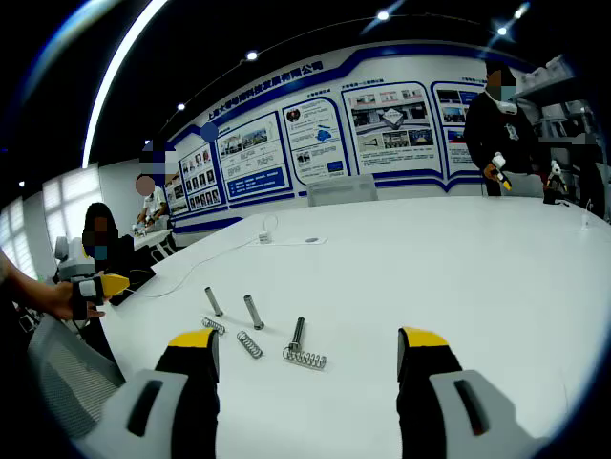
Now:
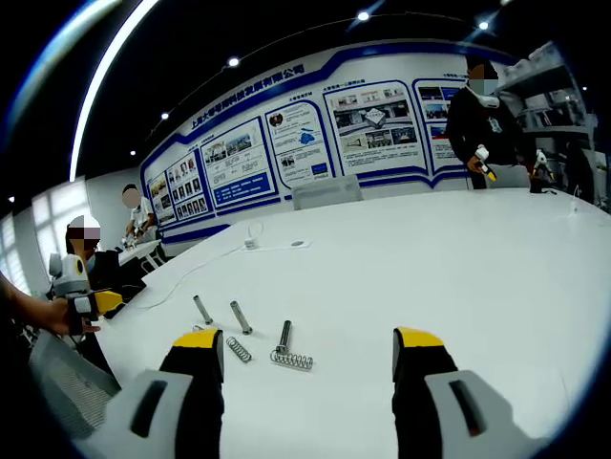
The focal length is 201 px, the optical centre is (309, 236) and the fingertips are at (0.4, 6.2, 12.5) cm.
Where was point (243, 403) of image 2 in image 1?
[252, 400]
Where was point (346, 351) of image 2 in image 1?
[358, 351]
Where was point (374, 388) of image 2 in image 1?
[383, 389]
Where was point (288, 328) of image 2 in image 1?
[302, 326]
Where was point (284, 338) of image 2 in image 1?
[297, 336]
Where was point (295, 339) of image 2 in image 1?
[308, 337]
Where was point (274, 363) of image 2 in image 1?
[286, 361]
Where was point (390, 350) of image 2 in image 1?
[395, 349]
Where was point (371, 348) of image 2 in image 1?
[382, 348]
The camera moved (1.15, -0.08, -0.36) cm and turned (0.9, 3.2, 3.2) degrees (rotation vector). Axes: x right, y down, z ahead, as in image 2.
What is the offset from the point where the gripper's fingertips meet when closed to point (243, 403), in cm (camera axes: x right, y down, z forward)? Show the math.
In image 1: (252, 400)
Lens distortion: too large to triangulate
Depth ≈ 15.6 cm
Right of the camera ≈ -7.2 cm
Down from the camera ≈ 18.3 cm
Offset = (right, down, depth) - fingertips = (-7.2, 18.3, 15.6) - (0.4, 6.2, 12.5) = (-7.6, 12.1, 3.1) cm
Between the fingers? no
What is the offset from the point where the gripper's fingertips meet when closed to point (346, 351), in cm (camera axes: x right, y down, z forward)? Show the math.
In image 1: (358, 351)
Lens distortion: too large to triangulate
Depth ≈ 21.1 cm
Right of the camera ≈ 4.5 cm
Down from the camera ≈ 13.8 cm
Offset = (right, down, depth) - fingertips = (4.5, 13.8, 21.1) - (0.4, 6.2, 12.5) = (4.1, 7.6, 8.6) cm
Between the fingers? no
